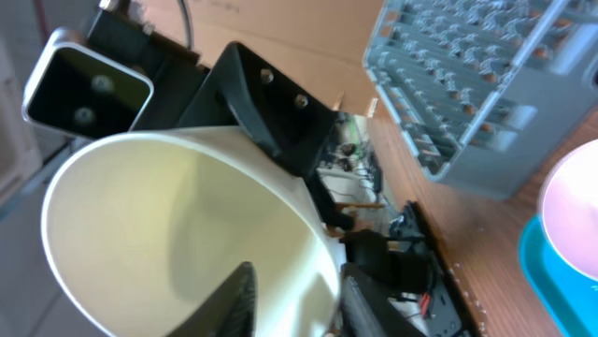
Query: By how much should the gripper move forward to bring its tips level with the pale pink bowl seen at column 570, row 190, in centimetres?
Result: 18.1 cm.
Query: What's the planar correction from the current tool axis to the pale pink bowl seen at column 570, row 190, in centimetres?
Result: 25.9 cm to the right, 6.7 cm down.
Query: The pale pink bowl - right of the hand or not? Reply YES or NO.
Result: YES.
